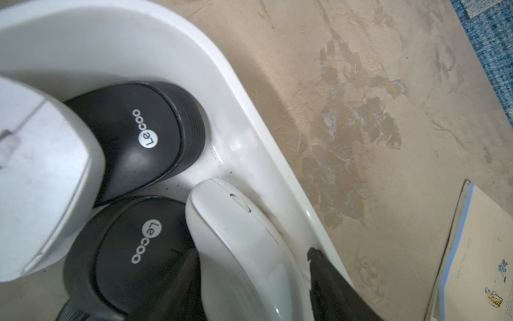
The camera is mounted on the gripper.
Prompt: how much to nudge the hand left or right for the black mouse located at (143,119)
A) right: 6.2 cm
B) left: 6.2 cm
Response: B

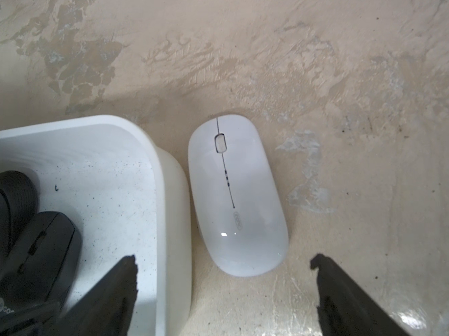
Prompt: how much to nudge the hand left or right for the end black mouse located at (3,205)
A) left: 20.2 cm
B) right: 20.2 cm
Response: A

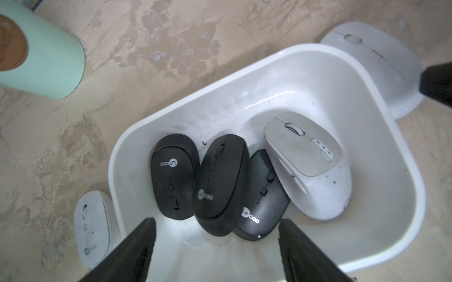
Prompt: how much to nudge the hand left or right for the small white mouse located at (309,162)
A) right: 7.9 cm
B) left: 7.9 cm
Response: A

